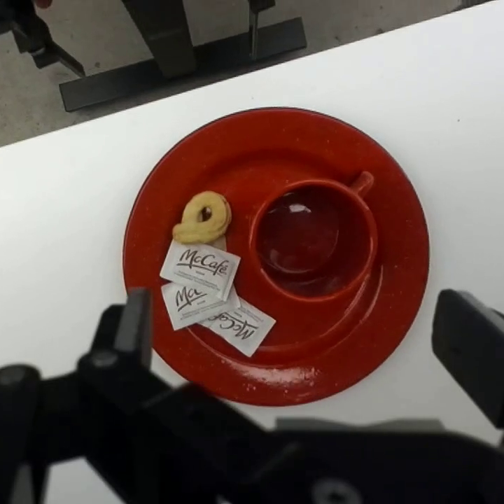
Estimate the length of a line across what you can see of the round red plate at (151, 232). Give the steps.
Real span: about 26.1 cm
Edges: (213, 121), (342, 390)
Span in the image = sqrt((342 - 213)^2 + (390 - 121)^2) = 298 px
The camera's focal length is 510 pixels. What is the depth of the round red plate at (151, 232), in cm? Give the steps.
Depth = focal length * real span / span in the image = 510 * 26.1 / 298 = 44.7 cm
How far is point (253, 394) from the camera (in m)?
0.464
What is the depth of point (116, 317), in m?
0.138
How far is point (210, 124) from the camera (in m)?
0.438
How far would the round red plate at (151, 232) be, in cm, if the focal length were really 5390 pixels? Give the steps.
Depth = focal length * real span / span in the image = 5390 * 26.1 / 298 = 472.1 cm
